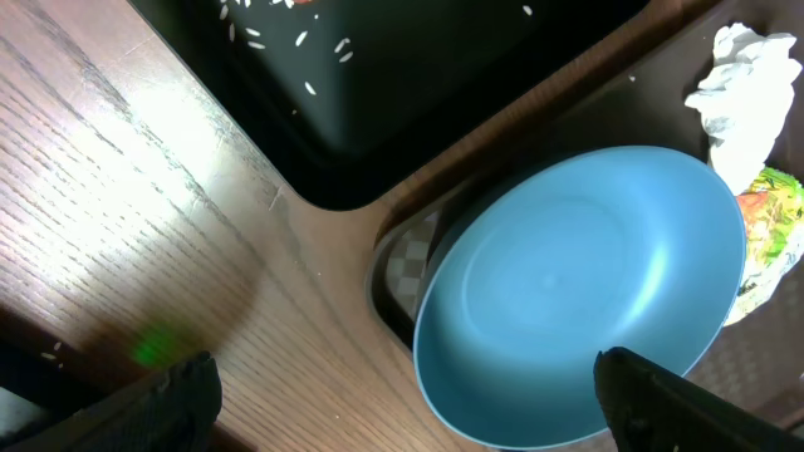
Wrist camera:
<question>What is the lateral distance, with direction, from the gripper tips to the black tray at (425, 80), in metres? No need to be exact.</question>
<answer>0.01 right</answer>
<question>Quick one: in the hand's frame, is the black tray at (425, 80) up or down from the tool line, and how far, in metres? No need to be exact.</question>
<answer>0.05 up</answer>
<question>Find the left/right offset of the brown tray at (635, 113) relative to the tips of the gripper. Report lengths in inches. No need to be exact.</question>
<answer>5 right</answer>
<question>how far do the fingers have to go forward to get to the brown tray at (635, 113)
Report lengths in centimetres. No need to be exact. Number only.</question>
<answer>17</answer>
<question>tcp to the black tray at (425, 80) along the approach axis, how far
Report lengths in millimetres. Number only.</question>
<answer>144</answer>
